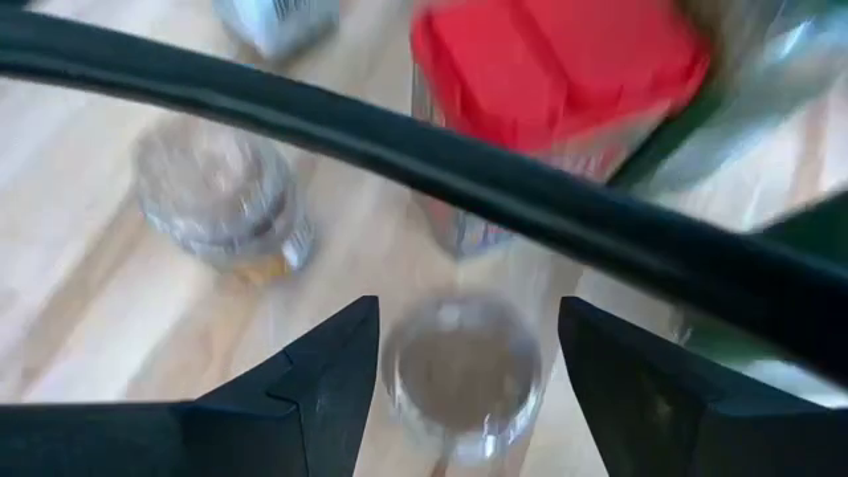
From the current fingertip position, the small jar at column 219, row 199 is reached by moving 66 mm to the left, 27 mm up and 10 mm forward.
